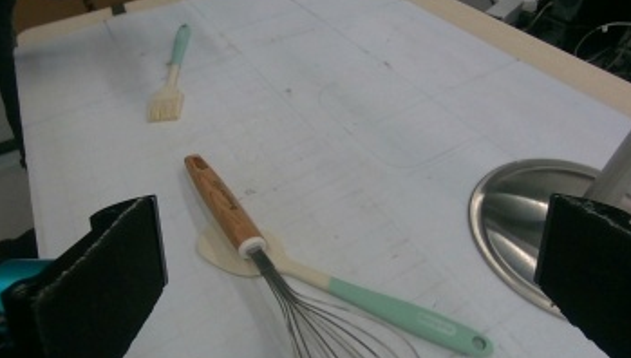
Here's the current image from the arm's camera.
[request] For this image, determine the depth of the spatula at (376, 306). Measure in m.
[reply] 0.248
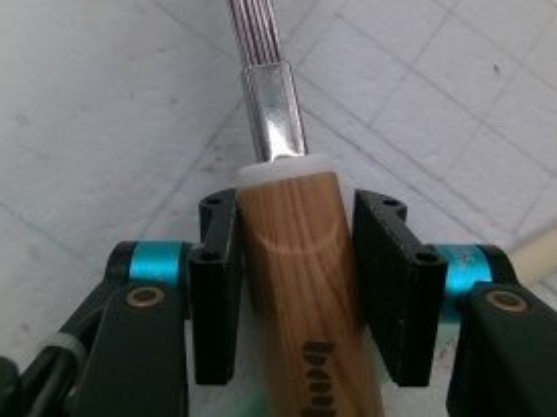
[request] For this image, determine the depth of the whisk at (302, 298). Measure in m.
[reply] 0.080
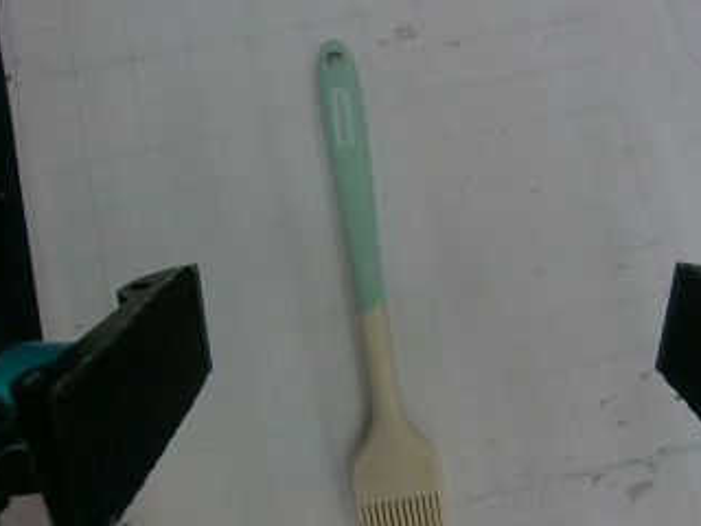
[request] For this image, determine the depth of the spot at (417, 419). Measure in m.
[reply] 0.179
